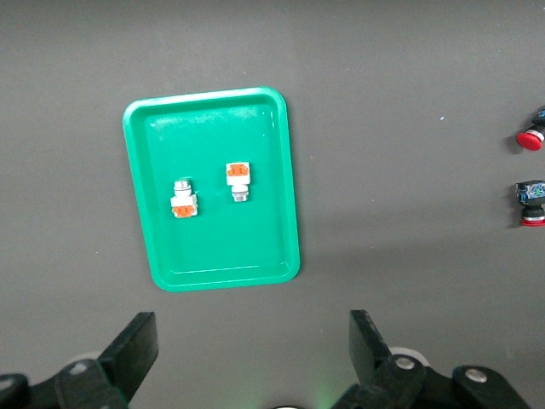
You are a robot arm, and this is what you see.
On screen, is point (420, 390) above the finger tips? No.
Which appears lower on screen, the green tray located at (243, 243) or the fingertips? In the 2D image, the fingertips appear lower than the green tray located at (243, 243).
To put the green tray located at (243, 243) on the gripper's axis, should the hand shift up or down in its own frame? Move the gripper down.
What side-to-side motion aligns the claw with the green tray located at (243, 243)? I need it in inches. About 1.9 inches left, I think.
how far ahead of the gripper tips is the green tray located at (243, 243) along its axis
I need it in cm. Approximately 43.1 centimeters.
